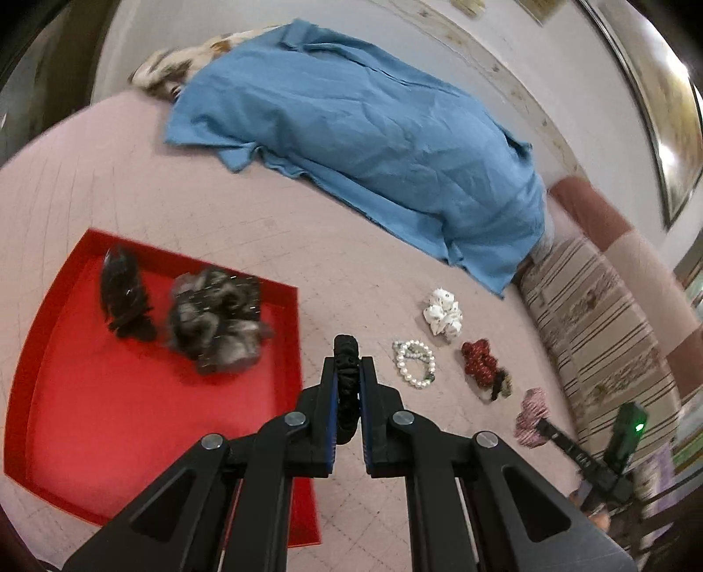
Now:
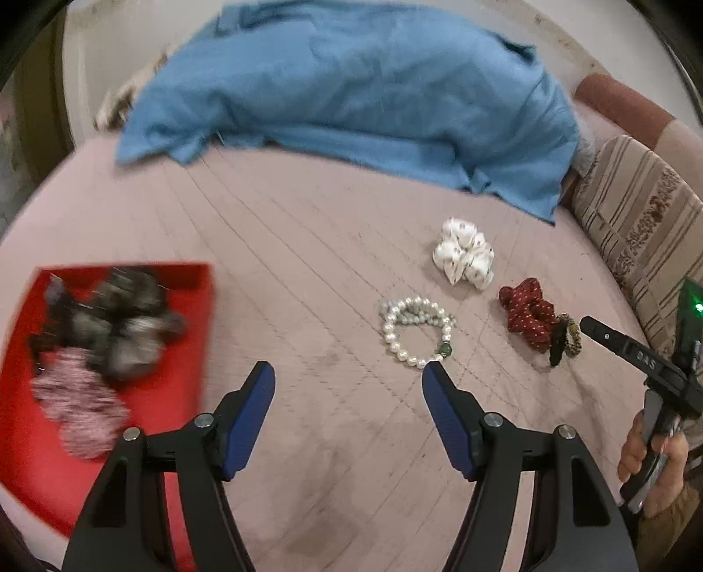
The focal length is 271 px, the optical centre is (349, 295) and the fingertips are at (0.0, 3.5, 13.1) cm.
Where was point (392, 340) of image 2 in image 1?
[402, 366]
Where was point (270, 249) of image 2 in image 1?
[319, 282]
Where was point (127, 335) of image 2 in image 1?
[235, 334]
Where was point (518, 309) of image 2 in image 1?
[474, 358]
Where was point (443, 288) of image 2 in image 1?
[428, 336]
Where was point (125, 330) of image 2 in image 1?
[235, 329]
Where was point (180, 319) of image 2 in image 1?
[269, 327]
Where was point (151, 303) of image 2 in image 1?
[252, 309]
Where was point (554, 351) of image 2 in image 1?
[494, 390]
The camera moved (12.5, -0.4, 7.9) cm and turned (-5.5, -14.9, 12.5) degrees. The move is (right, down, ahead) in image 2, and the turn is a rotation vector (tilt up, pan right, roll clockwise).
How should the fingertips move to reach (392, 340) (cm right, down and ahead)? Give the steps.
Match in image 1: (402, 366)
Lens distortion: small
Without the rotation = (402, 366) rotated by (5.5, 14.9, -12.5) degrees = (492, 322)
Disparity in x = 492 − 392 = 100 px
Pixels from centre = 492 − 349 = 143 px
Depth = (focal length × move right − pixels from centre × move ahead) / disparity = (271 × 12.5 − 143 × 7.9) / 100 = (3387.5 − 1129.7) / 100 = 2257.8 / 100 = 22.6 cm
Right of the camera = (x − centre x) × depth / focal length = (392 − 349) × 22.6 / 271 = 3.6 cm
Down from the camera = (y − centre y) × depth / focal length = (340 − 295) × 22.6 / 271 = 3.8 cm
From the fingertips = (right, down, depth) − fingertips = (3.6, 3.8, 22.6) − (0.0, 3.5, 13.1) = (3.6, 0.3, 9.5) cm
If I closed now, would that point be between the fingertips? no
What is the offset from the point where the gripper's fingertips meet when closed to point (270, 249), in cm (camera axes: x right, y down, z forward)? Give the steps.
Match in image 1: (319, 282)
Lens distortion: small
Without the rotation = (319, 282) rotated by (5.5, 14.9, -12.5) degrees = (384, 255)
Disparity in x = 384 − 270 = 114 px
Pixels from centre = 384 − 349 = 35 px
Depth = (focal length × move right − pixels from centre × move ahead) / disparity = (271 × 12.5 − 35 × 7.9) / 114 = (3387.5 − 276.5) / 114 = 3111 / 114 = 27.3 cm
Right of the camera ≈ -8.3 cm
Down from the camera ≈ -4.8 cm
From the fingertips = (right, down, depth) − fingertips = (-8.3, -4.8, 27.3) − (0.0, 3.5, 13.1) = (-8.3, -8.3, 14.2) cm
If I closed now, would that point be between the fingertips? no
